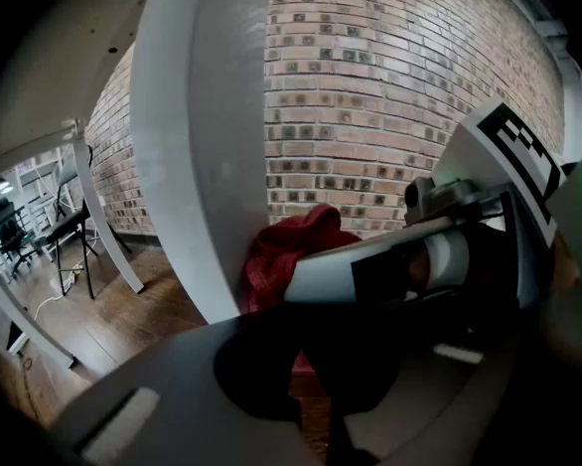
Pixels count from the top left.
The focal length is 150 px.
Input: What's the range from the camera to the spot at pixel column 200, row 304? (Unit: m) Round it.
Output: Roughly 0.11 meters.
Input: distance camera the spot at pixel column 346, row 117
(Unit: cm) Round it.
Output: Roughly 43 centimeters.
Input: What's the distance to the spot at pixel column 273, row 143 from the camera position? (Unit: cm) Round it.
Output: Roughly 51 centimeters.
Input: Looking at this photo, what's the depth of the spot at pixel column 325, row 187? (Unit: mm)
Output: Roughly 574 millimeters.
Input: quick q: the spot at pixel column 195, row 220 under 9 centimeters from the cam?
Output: Yes.
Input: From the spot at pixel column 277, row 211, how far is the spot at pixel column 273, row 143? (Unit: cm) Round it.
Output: Roughly 27 centimeters.
